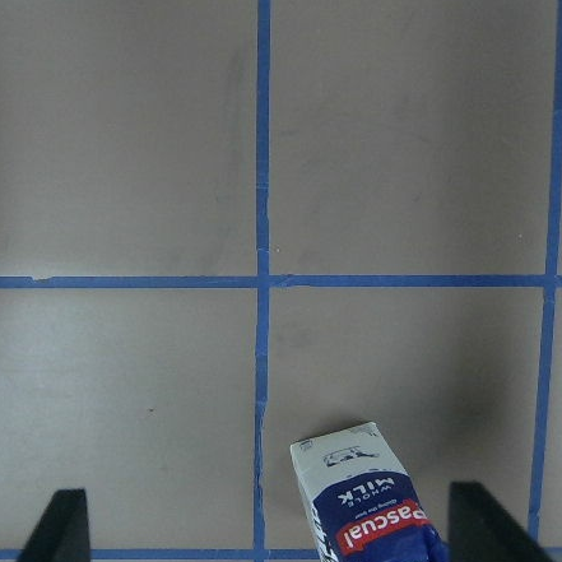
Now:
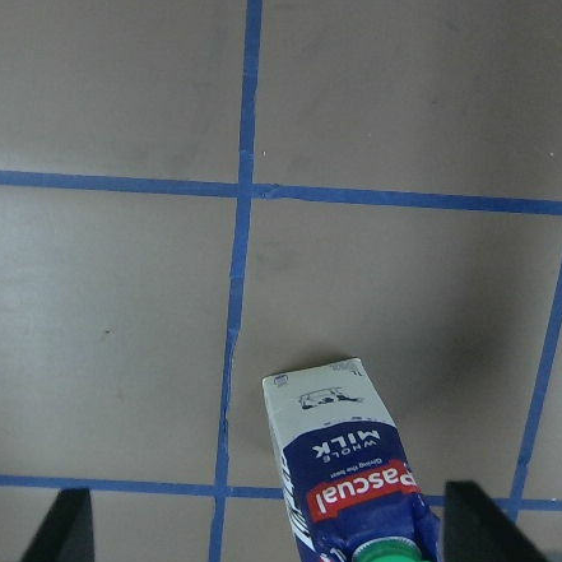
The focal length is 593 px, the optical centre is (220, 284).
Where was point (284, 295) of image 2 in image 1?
[304, 368]
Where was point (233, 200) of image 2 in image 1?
[254, 290]
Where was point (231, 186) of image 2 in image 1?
[252, 278]
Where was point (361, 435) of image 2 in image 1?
[378, 482]
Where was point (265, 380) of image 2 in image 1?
[292, 446]
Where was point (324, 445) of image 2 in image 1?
[348, 493]
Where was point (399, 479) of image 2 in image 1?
[412, 515]
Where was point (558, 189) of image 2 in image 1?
[530, 264]
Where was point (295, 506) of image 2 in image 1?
[327, 552]
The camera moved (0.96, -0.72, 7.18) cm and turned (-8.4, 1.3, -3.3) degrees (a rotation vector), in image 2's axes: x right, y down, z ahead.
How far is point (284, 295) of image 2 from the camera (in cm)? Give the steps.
In image 1: (304, 368)
Lens distortion: small
Without the rotation = (304, 368) rotated by (8.4, -1.3, 3.3) degrees = (287, 285)
Disparity in y = 285 - 295 = -10 px
Pixels from centre = 285 - 284 = 1 px
Depth = (focal length * move down - pixels from centre * move ahead) / disparity = (593 * (-0.72) - 1 * 7.18) / (-10) = (-426.96 - 7.18) / (-10) = -434.14 / (-10) = 43.4 cm
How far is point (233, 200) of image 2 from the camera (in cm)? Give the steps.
In image 1: (254, 290)
Lens distortion: small
Without the rotation = (254, 290) rotated by (8.4, -1.3, 3.3) degrees = (243, 204)
Disparity in x = 243 - 233 = 10 px
Pixels from centre = 243 - 220 = 23 px
Depth = (focal length * move right - pixels from centre * move ahead) / disparity = (593 * 0.96 - 23 * 7.18) / 10 = (569.28 - 165.14) / 10 = 404.14 / 10 = 40.4 cm
